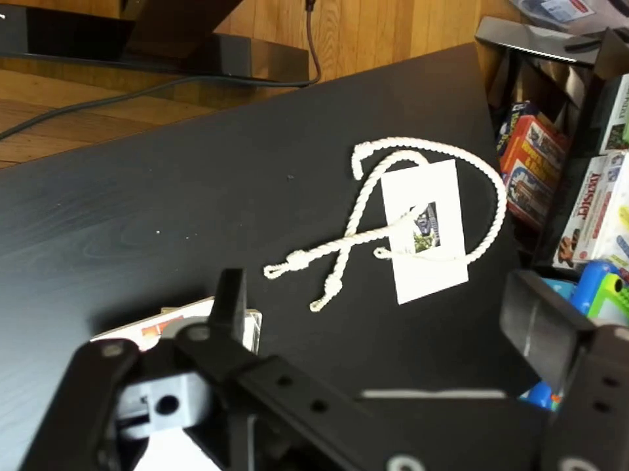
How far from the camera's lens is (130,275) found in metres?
0.486

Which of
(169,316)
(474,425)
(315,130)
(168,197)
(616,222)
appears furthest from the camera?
(616,222)

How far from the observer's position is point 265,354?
0.568 m

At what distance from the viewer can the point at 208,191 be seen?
0.522m

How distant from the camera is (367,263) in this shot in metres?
0.633

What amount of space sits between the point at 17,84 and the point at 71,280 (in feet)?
1.785

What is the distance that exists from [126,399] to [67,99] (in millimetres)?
904

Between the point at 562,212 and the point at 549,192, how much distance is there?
0.676ft

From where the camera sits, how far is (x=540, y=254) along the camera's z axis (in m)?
1.074

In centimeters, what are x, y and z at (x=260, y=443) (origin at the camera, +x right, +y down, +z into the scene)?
(-1.1, 4.4, 10.1)

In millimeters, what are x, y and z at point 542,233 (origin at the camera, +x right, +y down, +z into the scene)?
(495, -5, 1086)

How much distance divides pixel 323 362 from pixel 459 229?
0.915 feet

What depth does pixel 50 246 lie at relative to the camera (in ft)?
1.471

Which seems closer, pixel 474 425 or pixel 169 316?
pixel 474 425

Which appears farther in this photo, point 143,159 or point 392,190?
point 392,190

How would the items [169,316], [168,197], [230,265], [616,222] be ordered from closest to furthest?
[169,316] < [168,197] < [230,265] < [616,222]

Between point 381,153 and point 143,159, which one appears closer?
point 143,159

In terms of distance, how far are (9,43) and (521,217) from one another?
1132 mm

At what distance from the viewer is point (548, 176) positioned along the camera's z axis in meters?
1.269

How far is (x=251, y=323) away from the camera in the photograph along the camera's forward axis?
0.521 meters

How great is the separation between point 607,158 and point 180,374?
115.9 cm

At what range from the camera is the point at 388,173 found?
0.639m

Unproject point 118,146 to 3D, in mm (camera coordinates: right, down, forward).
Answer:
(-197, -90, 473)
